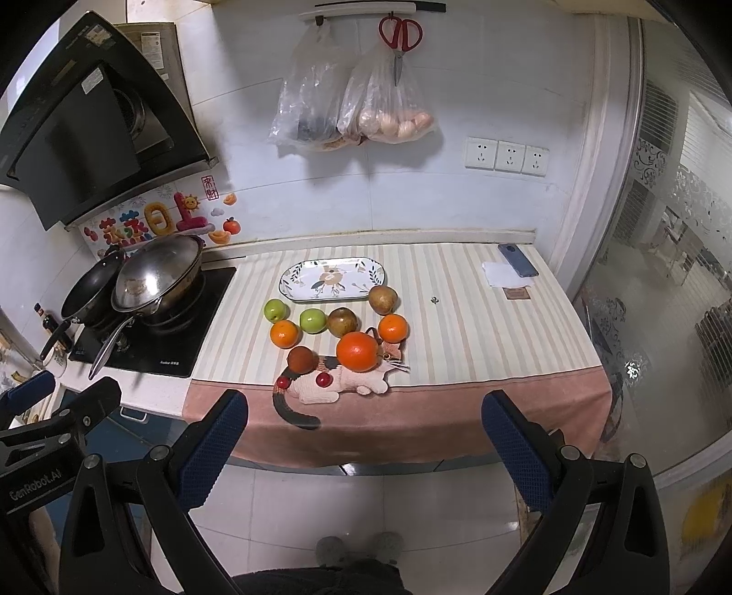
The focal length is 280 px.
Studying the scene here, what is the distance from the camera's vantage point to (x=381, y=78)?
1.457 ft

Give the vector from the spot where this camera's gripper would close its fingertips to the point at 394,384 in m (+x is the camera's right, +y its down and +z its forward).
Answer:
(0.055, 0.105, 0.401)

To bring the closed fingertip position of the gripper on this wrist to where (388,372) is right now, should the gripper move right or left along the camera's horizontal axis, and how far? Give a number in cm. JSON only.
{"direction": "right", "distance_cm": 4.4}

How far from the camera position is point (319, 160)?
657 mm

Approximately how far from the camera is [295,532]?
88.8 cm

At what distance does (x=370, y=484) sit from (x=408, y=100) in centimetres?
130.6

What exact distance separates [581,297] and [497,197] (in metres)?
0.443

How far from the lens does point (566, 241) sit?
67.2 cm

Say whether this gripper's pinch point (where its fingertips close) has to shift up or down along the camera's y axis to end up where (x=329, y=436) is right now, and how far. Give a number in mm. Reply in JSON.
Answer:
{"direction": "down", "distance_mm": 197}

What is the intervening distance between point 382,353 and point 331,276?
0.275 meters

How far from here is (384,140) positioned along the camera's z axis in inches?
22.13

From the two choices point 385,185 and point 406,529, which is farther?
point 406,529

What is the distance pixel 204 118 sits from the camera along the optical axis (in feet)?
1.715

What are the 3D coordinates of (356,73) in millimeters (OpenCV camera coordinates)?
(-18, -491, 430)

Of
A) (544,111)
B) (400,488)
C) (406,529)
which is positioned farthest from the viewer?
(400,488)

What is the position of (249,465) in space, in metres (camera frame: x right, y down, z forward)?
(-0.539, 0.714, 1.092)

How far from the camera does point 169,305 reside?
0.576 m

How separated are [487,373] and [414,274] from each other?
1.090ft

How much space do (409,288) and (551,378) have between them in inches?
16.10

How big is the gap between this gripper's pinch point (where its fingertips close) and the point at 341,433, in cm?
40.1

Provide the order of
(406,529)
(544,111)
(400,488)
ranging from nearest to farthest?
1. (544,111)
2. (406,529)
3. (400,488)

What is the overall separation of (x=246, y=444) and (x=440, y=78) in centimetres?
95.7

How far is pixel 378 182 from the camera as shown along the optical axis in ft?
2.324

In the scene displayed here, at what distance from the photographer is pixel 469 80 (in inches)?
18.64

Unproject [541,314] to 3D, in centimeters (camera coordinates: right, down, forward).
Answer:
(44.6, 0.9, 61.5)

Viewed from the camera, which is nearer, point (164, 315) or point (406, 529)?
point (164, 315)

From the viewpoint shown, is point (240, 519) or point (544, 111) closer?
point (544, 111)
